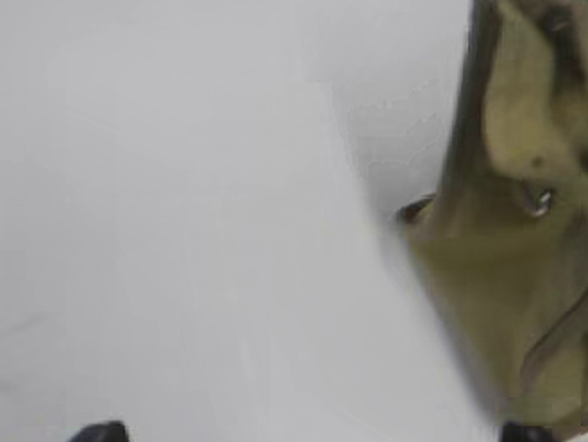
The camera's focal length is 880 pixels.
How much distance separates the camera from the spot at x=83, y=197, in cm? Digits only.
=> 51.9
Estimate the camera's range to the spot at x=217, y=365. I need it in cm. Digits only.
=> 46.9
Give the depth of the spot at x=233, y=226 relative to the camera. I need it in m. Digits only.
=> 0.510
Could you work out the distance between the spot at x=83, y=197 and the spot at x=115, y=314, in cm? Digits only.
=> 7.8
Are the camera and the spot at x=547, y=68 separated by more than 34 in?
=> Nope.
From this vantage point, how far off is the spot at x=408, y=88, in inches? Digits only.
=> 22.0
